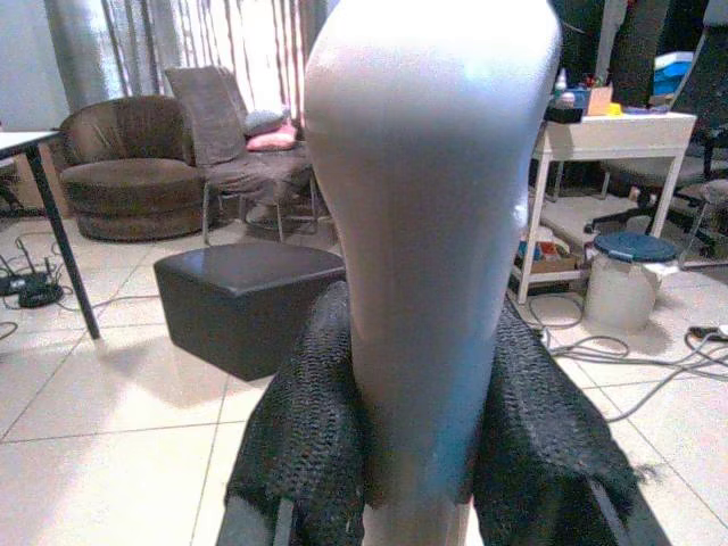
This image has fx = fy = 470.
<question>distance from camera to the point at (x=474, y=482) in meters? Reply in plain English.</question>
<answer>The camera is 0.072 m from the point at (x=474, y=482).</answer>
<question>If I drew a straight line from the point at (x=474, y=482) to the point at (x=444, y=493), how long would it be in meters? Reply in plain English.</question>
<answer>Roughly 0.005 m.</answer>
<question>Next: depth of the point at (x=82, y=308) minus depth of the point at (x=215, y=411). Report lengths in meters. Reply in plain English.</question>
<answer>by 0.226 m</answer>
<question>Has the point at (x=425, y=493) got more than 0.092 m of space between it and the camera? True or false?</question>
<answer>false</answer>
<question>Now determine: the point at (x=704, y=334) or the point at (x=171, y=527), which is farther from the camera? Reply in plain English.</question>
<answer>It's the point at (x=704, y=334).</answer>
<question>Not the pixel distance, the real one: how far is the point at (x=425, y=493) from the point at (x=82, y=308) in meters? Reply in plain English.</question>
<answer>I get 1.587 m.</answer>
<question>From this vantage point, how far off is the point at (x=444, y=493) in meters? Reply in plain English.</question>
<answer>The point at (x=444, y=493) sits about 0.071 m away.</answer>
